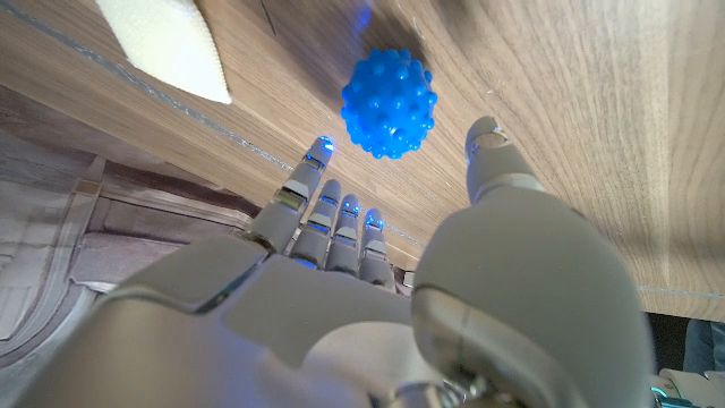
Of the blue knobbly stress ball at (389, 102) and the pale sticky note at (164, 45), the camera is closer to the blue knobbly stress ball.
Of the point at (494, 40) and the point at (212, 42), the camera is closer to the point at (494, 40).
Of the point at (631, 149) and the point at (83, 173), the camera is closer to the point at (631, 149).
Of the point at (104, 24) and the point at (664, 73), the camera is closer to the point at (664, 73).
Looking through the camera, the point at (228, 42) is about 0.19 metres away.
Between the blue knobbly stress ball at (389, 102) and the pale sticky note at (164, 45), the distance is 0.17 metres.
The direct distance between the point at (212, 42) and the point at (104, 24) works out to 0.11 metres.
